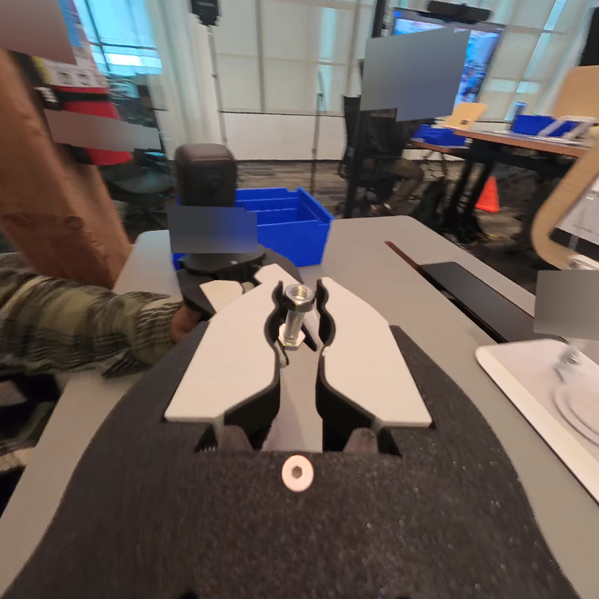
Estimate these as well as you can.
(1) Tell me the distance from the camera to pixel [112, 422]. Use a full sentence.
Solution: Pixel [112, 422] appears at a camera distance of 0.061 m.
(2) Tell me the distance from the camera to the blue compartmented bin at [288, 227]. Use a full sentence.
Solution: The blue compartmented bin at [288, 227] appears at a camera distance of 0.445 m.
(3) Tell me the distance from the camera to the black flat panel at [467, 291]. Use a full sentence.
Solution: The black flat panel at [467, 291] appears at a camera distance of 0.483 m.
